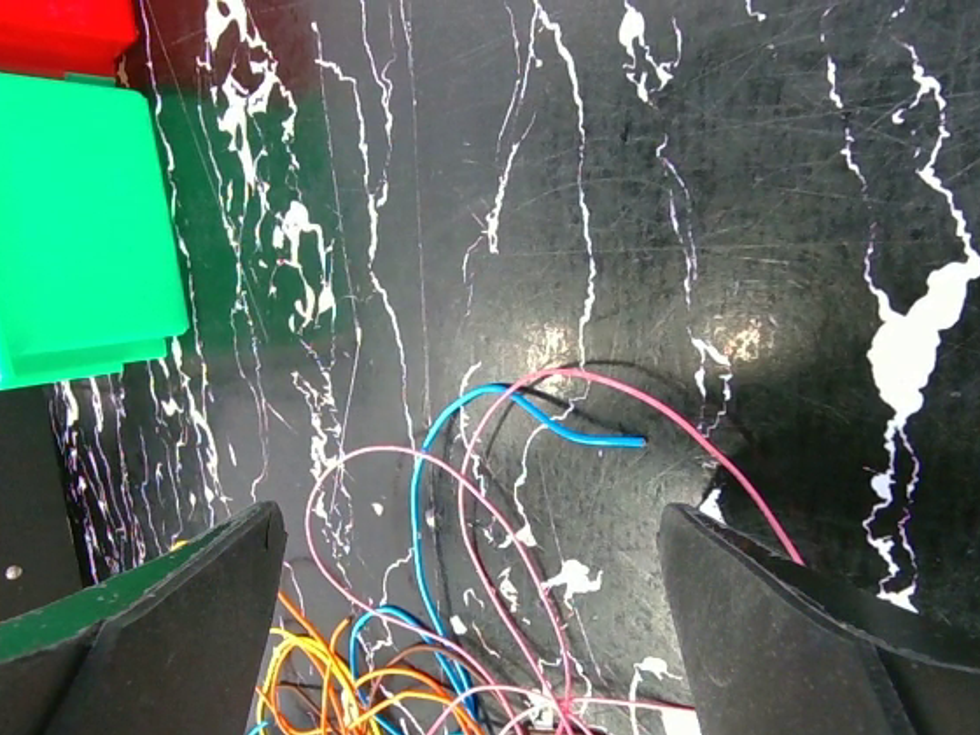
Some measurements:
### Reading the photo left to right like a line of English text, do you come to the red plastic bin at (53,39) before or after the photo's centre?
before

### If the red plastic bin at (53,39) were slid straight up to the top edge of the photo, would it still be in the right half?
no

